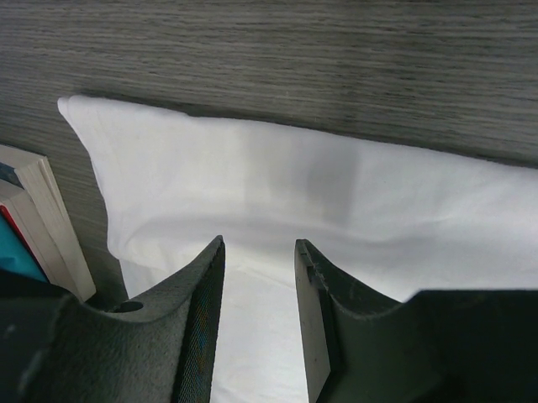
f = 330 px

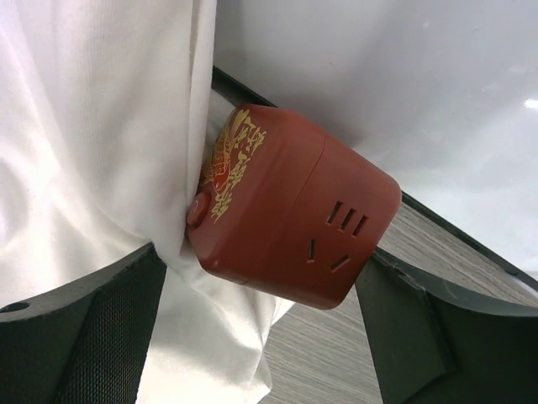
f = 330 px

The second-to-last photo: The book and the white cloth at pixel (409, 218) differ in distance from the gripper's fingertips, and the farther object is the book.
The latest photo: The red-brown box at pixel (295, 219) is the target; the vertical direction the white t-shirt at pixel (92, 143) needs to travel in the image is down.
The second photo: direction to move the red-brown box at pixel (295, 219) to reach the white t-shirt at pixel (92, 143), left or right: left
